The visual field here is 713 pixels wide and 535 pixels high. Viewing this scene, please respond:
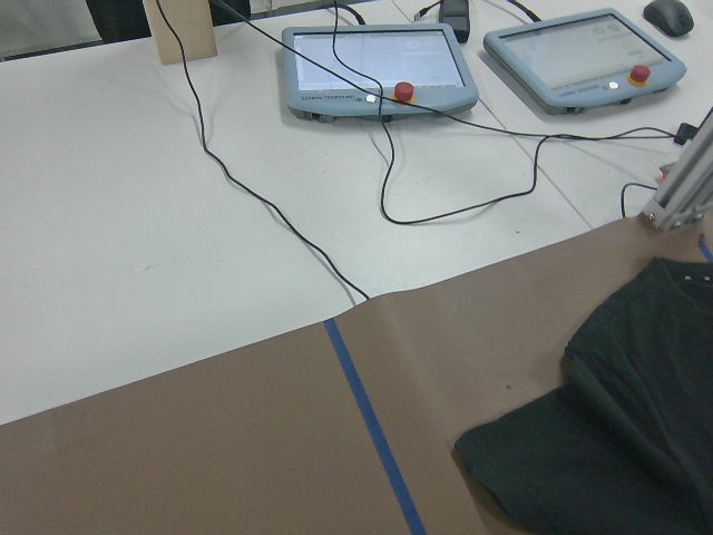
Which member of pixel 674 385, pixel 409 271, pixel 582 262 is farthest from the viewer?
pixel 409 271

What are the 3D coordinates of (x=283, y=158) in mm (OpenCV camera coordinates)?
(-106, -161, 749)

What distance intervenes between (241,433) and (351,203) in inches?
14.94

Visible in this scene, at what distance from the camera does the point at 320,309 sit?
60.2cm

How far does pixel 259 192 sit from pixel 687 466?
1.840 feet

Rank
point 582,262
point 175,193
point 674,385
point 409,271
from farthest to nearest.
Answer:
point 175,193 > point 409,271 > point 582,262 > point 674,385

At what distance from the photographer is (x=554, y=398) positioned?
1.441 ft

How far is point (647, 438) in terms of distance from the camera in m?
0.417

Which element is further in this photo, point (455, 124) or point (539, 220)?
point (455, 124)

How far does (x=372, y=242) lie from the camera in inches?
26.27

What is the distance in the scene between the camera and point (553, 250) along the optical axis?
533 mm

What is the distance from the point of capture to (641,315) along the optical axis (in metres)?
0.486

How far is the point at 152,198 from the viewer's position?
0.688 m

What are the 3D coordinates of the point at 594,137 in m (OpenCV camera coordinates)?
(0.375, -0.210, 0.817)

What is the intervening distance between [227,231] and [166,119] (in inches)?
9.71

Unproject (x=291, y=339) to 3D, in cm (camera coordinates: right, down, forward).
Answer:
(-5.8, 6.1, 45.5)

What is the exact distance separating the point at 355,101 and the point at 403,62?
0.451 feet

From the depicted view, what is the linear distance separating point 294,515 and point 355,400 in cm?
9.8

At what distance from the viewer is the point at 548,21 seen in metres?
0.954

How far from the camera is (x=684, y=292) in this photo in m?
0.502

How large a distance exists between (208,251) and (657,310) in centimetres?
49.6

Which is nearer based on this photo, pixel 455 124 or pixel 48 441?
pixel 48 441

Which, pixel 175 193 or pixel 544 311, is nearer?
pixel 544 311
